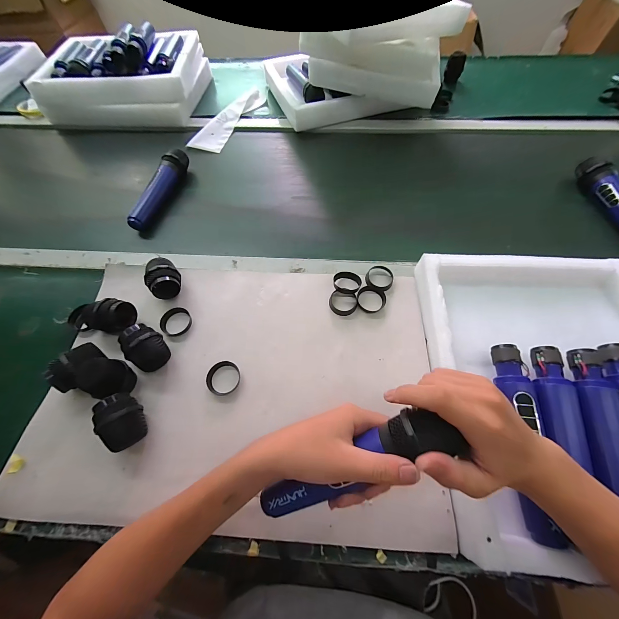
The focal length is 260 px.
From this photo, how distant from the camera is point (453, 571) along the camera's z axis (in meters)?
0.262

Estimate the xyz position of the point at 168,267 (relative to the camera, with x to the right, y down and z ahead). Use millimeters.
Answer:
(-212, -64, 393)

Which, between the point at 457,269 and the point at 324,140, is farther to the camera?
the point at 324,140

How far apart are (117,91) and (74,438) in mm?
752

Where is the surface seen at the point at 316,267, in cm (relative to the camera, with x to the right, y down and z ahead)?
(1.1, -7.0, 44.0)

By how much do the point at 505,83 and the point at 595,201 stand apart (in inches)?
18.24

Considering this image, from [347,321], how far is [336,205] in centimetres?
35.3

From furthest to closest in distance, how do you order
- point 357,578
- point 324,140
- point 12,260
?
point 324,140 → point 12,260 → point 357,578

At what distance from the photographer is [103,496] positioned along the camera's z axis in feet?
0.992

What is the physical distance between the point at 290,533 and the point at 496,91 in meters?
1.046

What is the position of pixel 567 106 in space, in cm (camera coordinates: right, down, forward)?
(66.4, -52.2, 67.0)

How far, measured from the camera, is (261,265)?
0.444m

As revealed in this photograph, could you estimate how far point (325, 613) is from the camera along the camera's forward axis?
0.301 metres

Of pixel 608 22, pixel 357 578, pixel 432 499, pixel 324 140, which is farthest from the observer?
pixel 608 22

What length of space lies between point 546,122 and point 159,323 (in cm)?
96.3

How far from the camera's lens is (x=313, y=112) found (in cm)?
60.4

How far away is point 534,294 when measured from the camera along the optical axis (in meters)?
0.366

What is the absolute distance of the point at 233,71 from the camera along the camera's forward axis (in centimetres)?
82.2

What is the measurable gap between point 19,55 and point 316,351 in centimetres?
128.3

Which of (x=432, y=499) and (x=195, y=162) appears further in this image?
(x=195, y=162)

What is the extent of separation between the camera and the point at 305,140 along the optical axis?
647mm

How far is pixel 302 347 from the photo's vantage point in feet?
1.241

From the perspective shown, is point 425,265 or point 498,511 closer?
point 498,511
